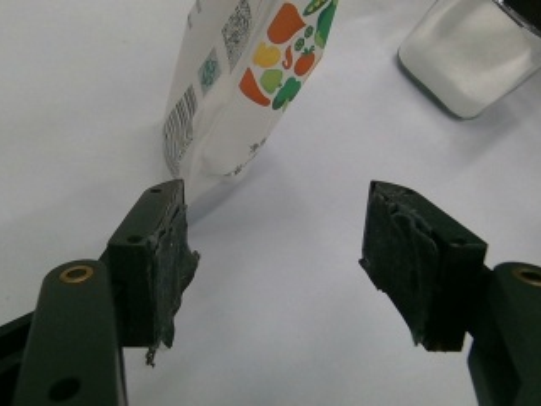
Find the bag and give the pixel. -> (237, 93)
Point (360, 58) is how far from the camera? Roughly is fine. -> About 25 centimetres
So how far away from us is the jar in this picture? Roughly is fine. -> About 23 centimetres
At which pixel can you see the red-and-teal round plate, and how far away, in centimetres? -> No red-and-teal round plate in this image
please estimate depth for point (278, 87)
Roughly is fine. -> About 13 centimetres
